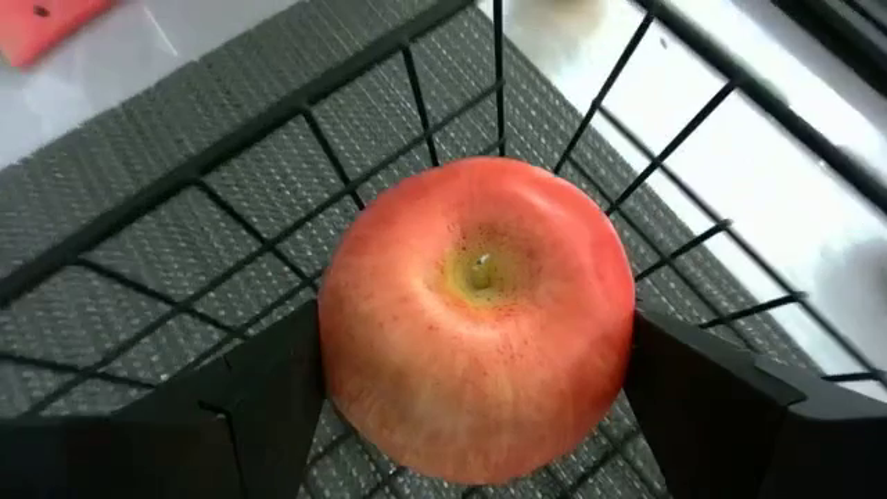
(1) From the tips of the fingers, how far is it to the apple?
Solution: ~0.023 m
